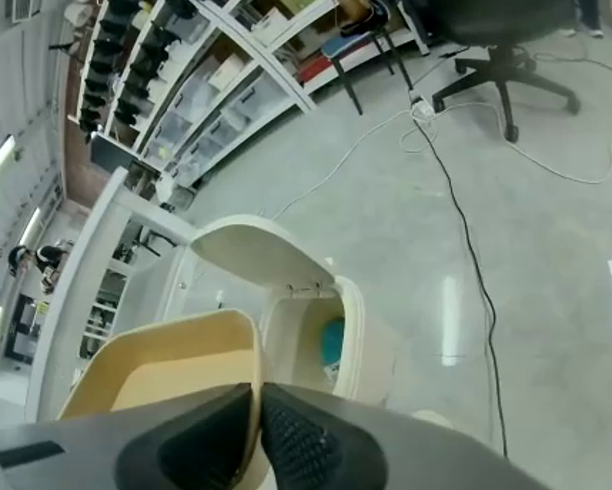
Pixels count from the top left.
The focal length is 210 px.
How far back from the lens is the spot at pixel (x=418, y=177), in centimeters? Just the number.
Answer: 86.6
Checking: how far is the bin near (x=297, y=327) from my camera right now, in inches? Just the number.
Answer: 20.3
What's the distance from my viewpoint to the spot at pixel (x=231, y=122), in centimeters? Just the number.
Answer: 186.1
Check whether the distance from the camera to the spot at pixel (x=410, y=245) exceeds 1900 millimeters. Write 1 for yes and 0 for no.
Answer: 0
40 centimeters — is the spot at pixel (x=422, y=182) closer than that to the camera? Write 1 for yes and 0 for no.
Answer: 0
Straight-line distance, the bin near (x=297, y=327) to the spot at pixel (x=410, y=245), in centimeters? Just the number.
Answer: 51.0
